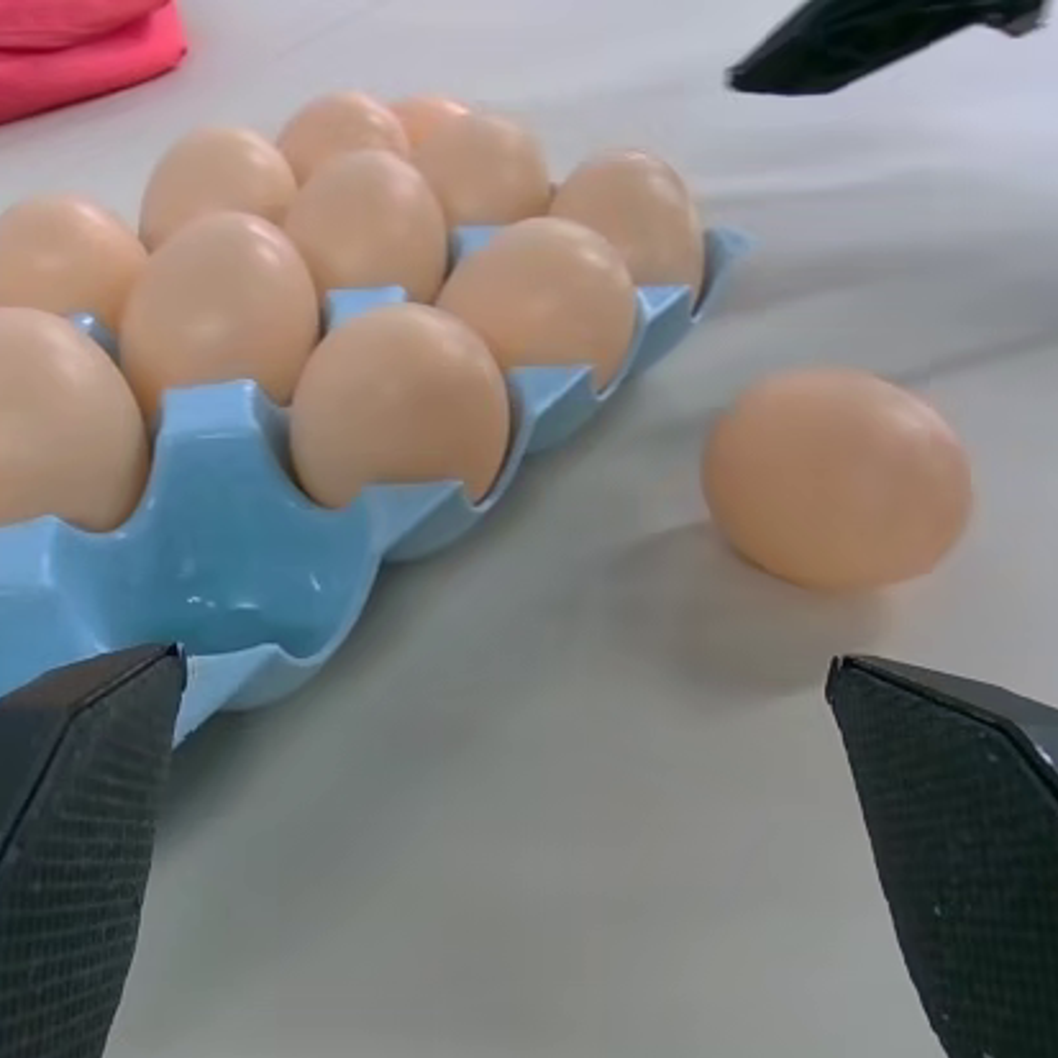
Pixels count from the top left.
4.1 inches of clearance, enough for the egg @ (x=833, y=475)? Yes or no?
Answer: yes
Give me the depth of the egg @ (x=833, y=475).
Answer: Roughly 6.5 inches from the viewpoint.
